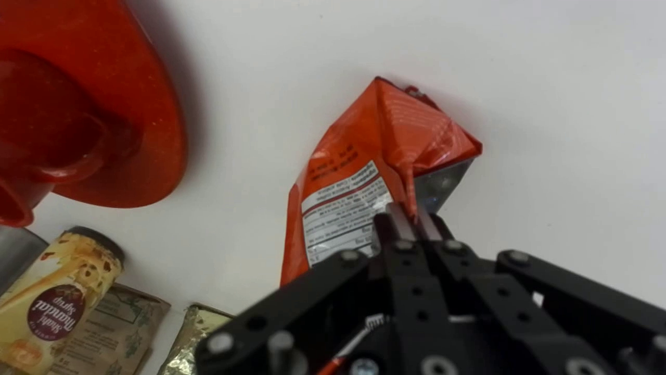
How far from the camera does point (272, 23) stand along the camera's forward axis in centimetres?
19.6

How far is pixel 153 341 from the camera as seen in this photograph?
1.722 ft

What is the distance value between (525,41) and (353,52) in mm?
79

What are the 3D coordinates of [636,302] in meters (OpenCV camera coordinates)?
(0.080, 0.030, 0.101)

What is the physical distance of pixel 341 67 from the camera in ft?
0.668

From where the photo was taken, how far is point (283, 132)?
0.809 ft

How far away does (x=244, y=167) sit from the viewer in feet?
0.925

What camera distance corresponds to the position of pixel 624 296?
0.103 metres

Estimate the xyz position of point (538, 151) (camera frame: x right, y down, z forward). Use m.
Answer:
(0.112, -0.020, 0.208)

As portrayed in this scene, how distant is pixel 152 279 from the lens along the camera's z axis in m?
0.487

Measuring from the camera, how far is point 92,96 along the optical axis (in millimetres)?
257

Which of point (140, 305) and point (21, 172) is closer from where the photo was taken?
point (21, 172)

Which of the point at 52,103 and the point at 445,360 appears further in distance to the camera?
the point at 52,103

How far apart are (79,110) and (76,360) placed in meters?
0.377

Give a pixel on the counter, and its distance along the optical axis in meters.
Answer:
[245, 156], 0.272 meters

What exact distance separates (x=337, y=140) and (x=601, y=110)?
12.8cm

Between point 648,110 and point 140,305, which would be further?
point 140,305

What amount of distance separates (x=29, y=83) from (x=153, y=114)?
0.242 feet
